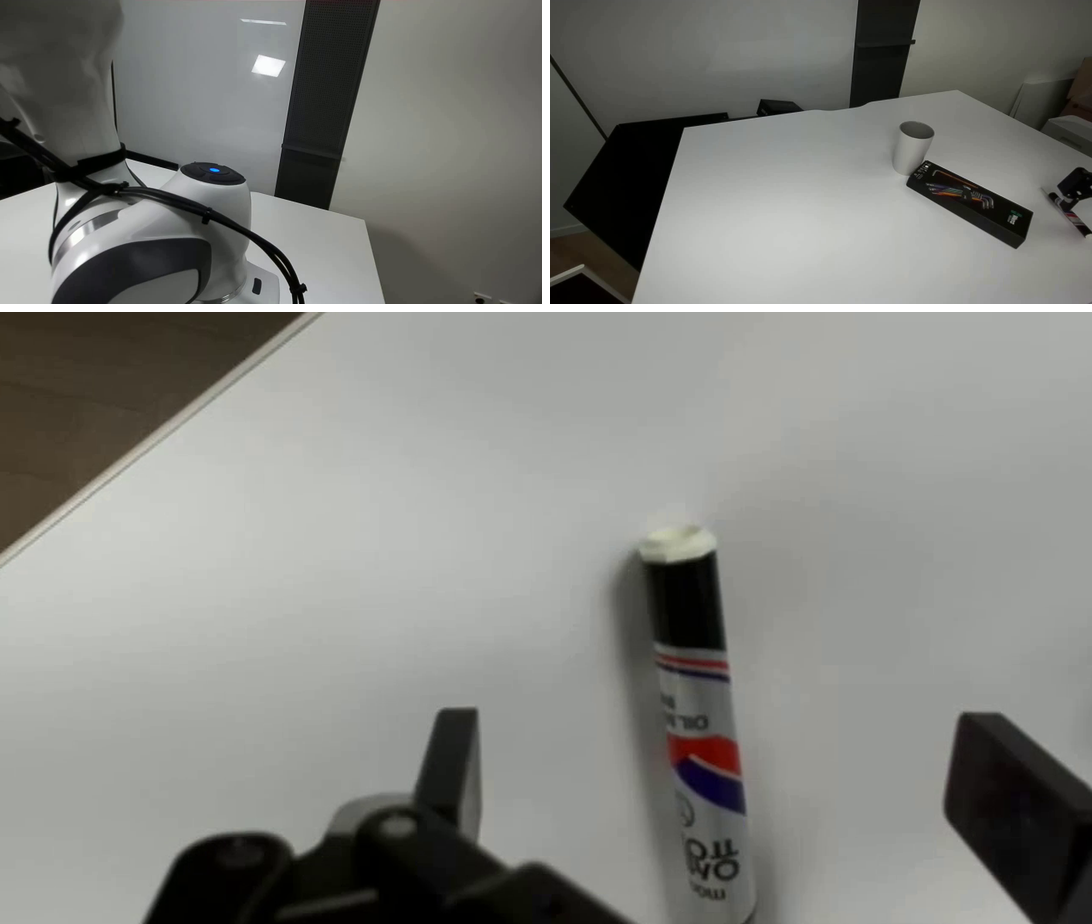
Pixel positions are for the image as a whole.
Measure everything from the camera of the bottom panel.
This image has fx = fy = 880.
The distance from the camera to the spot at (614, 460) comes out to 18.9 cm.
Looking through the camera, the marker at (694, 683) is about 19.0 cm away.
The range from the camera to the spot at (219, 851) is 10.6 cm.
